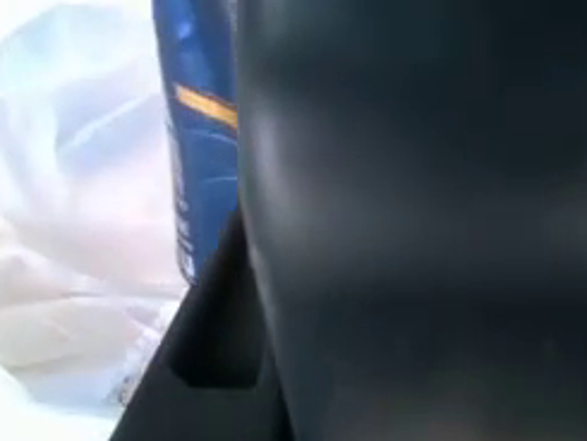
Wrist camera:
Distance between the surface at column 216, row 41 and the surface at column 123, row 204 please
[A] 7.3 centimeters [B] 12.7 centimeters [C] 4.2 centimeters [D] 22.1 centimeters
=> [B] 12.7 centimeters
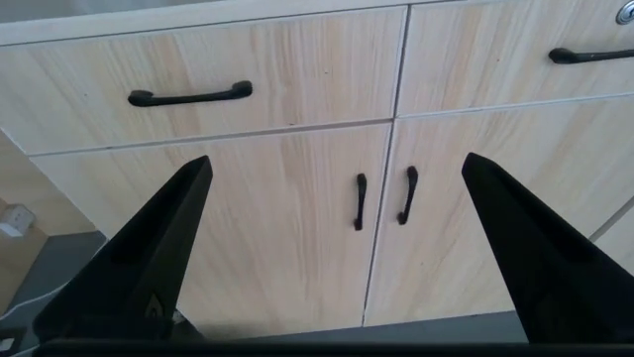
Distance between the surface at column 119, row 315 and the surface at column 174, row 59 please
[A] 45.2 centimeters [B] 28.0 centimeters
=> [B] 28.0 centimeters
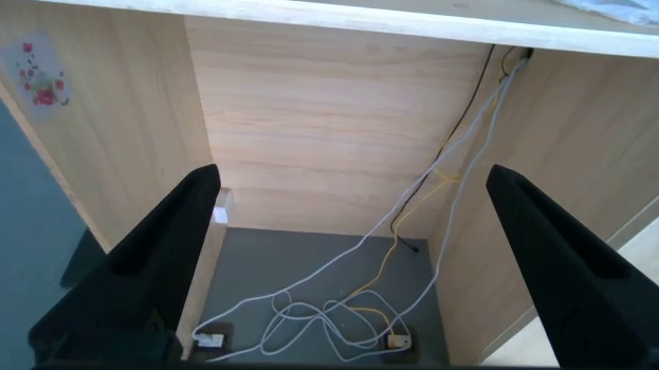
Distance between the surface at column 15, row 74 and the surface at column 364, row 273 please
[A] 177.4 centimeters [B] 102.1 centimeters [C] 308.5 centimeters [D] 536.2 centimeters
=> [B] 102.1 centimeters
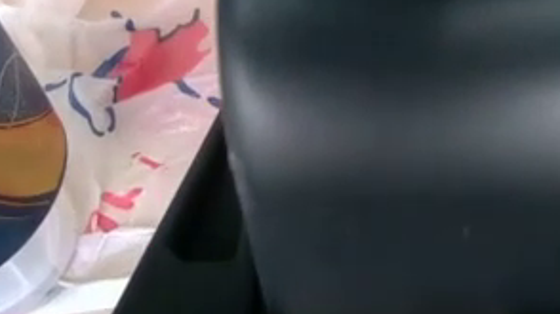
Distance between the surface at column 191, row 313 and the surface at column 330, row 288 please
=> 1.9 centimeters
